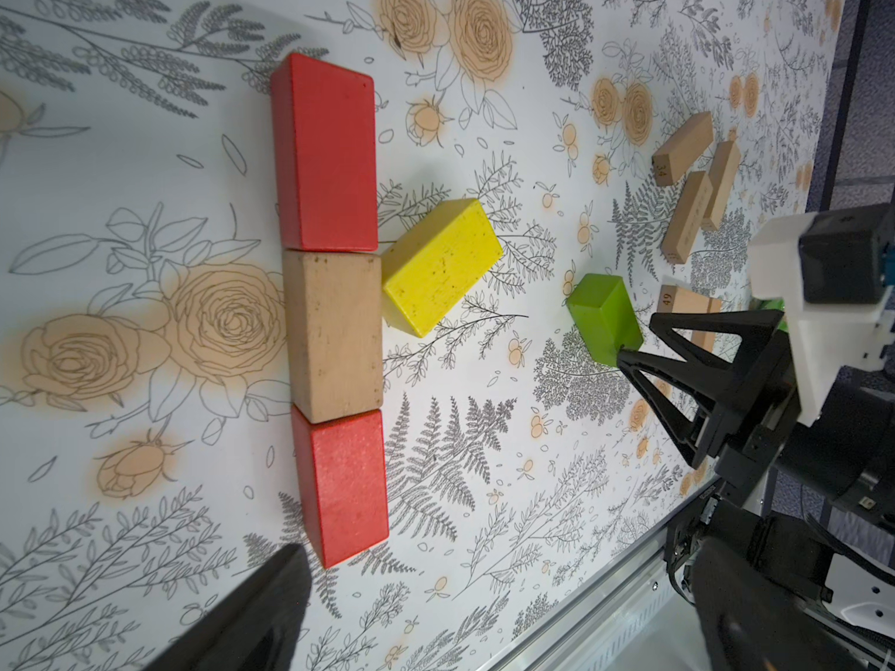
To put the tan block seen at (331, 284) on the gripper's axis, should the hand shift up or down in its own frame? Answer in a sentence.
For pointing at the tan block seen at (331, 284), the required vertical shift in the gripper's frame is up.
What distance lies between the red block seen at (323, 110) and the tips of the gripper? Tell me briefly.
Approximately 5.5 inches.
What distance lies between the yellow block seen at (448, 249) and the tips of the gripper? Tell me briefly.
Approximately 4.6 inches.
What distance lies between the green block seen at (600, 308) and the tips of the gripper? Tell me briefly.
Approximately 7.4 inches.
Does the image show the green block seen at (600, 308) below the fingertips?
No.
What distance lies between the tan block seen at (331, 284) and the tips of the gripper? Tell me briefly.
Approximately 4.0 inches.
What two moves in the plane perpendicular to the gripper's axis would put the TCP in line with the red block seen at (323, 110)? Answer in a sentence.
Go 2.3 inches to the left and 3.6 inches up.
